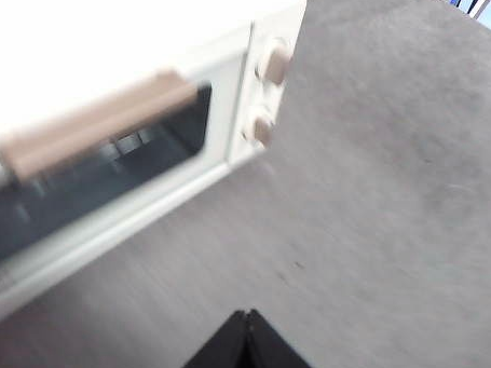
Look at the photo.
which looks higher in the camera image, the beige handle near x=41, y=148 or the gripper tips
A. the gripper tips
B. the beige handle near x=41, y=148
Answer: B
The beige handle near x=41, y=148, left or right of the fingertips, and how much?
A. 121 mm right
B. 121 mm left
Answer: B
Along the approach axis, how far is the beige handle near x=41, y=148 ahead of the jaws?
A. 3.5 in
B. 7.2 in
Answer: B
